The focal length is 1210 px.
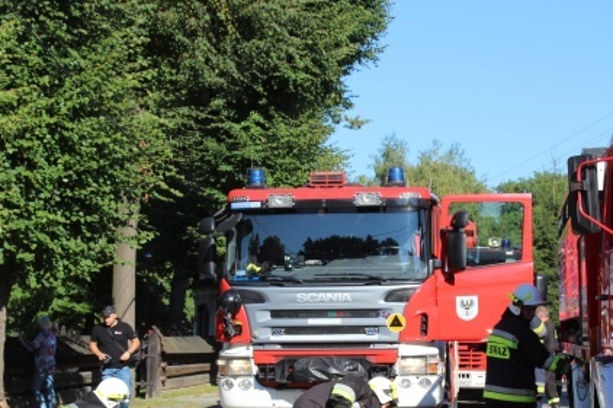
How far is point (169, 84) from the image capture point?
2601 centimetres

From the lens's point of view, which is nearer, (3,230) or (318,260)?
(318,260)

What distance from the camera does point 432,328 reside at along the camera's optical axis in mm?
13393

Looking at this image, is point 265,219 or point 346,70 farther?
point 346,70

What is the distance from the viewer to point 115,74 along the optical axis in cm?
1860

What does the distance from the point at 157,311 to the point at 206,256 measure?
29.4 metres

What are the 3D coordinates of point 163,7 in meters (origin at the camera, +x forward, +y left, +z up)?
(26.38, 3.08, 4.23)

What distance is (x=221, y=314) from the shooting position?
44.8ft

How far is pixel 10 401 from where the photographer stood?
2090 cm

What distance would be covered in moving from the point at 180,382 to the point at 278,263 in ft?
51.4

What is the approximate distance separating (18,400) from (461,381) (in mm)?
7823

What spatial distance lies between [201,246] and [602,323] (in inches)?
253

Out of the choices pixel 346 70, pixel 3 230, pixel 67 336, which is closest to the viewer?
pixel 3 230

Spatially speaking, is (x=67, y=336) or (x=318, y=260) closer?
(x=318, y=260)

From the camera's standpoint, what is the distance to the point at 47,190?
57.6 feet

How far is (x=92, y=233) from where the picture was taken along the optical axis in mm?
18486

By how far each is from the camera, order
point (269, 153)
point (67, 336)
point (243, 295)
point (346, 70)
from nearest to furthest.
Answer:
1. point (243, 295)
2. point (67, 336)
3. point (269, 153)
4. point (346, 70)

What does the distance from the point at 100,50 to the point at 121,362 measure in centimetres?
486

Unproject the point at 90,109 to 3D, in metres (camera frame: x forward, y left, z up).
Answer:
(18.03, 3.18, 1.39)

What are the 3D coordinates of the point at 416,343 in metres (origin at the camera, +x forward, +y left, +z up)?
(13.21, -1.21, -1.54)

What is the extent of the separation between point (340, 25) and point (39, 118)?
1501 centimetres

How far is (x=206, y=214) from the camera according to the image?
31089 mm

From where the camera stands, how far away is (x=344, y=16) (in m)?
31.4
